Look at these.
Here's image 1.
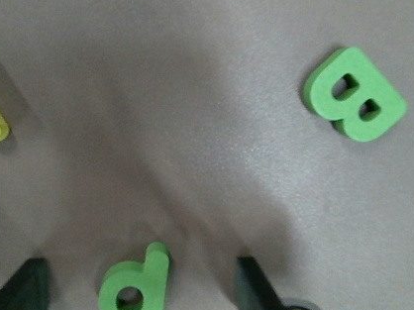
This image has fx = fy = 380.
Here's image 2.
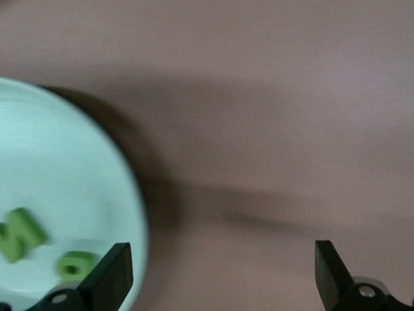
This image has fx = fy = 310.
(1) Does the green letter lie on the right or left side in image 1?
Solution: right
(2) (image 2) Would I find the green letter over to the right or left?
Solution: left
